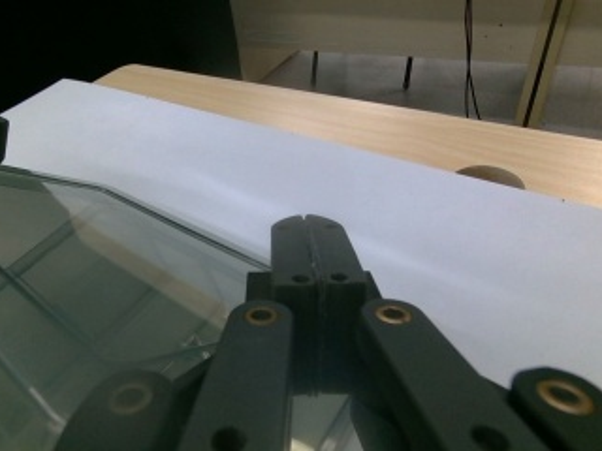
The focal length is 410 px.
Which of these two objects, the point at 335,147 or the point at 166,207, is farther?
the point at 335,147

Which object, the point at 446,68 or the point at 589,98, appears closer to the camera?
the point at 589,98

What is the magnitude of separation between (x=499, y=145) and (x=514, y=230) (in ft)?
0.390

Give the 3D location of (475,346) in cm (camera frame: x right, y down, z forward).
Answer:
(8.0, 5.7, 19.7)

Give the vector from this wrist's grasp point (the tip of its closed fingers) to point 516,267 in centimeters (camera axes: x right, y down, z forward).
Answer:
(11.4, 1.6, 11.2)

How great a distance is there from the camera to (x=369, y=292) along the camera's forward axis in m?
0.086

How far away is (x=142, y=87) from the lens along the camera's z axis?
0.530 meters

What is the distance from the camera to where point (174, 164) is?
0.342 meters

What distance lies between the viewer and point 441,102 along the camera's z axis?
1626 mm

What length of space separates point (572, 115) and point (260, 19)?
116.7 cm

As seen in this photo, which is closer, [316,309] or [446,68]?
[316,309]

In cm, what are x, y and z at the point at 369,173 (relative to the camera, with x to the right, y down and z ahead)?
(4.8, -3.7, 29.8)

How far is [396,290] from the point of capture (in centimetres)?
22.4

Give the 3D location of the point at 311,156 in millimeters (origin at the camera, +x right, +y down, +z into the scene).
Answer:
(7, -54, 322)

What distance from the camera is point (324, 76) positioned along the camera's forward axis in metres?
1.944

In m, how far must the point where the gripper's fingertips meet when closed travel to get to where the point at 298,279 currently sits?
0.028

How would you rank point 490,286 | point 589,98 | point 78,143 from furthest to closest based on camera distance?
point 589,98
point 78,143
point 490,286

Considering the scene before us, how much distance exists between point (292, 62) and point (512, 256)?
2071 mm

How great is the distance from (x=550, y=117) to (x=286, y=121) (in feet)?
4.636

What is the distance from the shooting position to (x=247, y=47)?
167.2cm

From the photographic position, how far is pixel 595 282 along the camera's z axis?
213mm

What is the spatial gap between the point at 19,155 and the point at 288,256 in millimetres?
427

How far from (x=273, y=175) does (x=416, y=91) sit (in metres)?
1.575

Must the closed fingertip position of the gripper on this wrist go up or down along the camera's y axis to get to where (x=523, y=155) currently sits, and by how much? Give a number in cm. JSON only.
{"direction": "up", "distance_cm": 6.0}

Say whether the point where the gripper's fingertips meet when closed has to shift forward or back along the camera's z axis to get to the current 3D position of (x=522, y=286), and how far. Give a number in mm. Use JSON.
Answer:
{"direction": "forward", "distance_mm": 104}

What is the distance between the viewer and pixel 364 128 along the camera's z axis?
0.382m

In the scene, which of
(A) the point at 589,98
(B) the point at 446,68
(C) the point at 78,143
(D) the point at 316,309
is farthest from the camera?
(B) the point at 446,68
